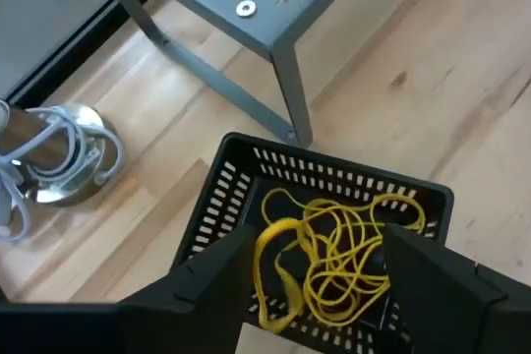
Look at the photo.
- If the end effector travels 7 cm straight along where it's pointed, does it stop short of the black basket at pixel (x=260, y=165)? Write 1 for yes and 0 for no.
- 1
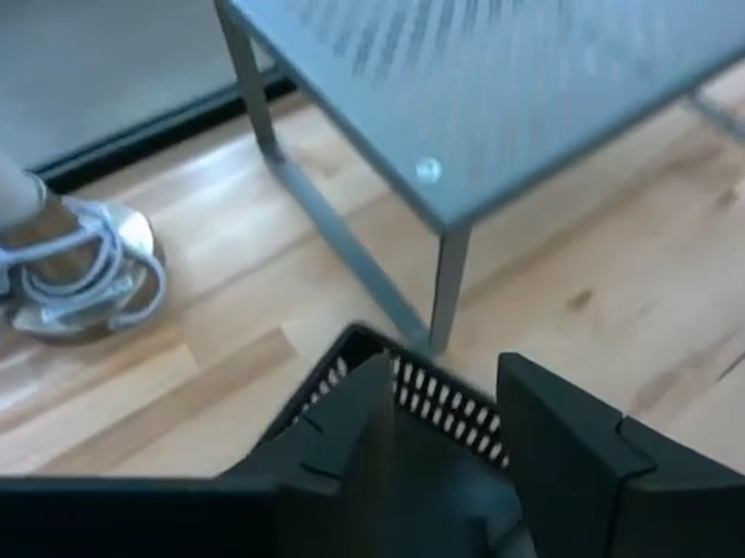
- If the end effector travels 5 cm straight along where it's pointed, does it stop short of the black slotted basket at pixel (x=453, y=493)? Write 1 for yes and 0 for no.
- 1
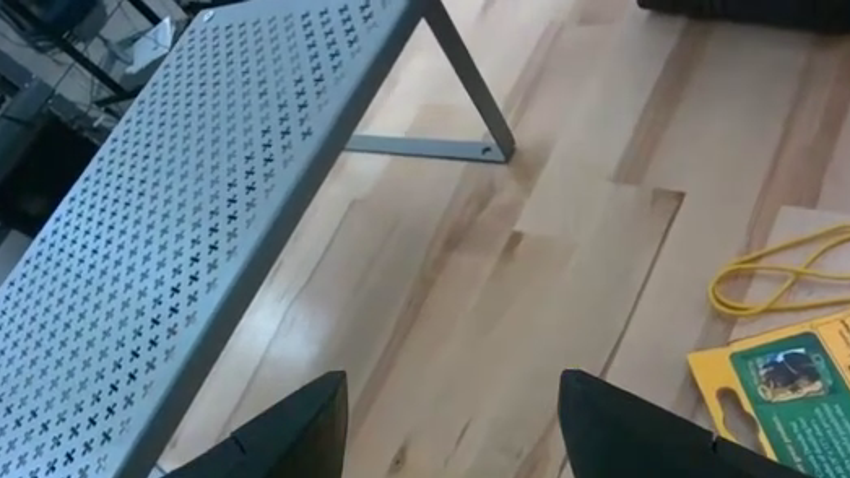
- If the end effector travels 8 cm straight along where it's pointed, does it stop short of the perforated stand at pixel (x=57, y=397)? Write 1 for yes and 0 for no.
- 1
